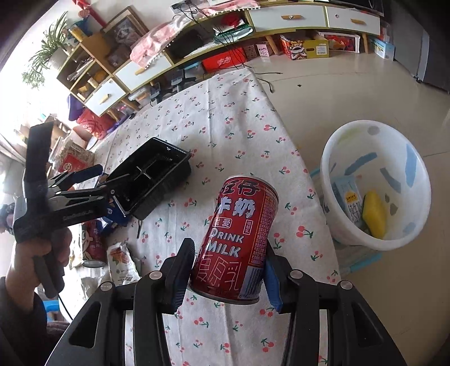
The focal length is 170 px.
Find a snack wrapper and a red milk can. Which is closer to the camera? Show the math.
Snack wrapper: pixel (121, 262), depth ≈ 23.0 cm
Red milk can: pixel (239, 239), depth ≈ 8.9 cm
Comparison: 8.9 < 23.0
Answer: red milk can
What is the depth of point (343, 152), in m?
0.23
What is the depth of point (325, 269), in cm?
14.3
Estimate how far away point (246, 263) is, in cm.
8.4
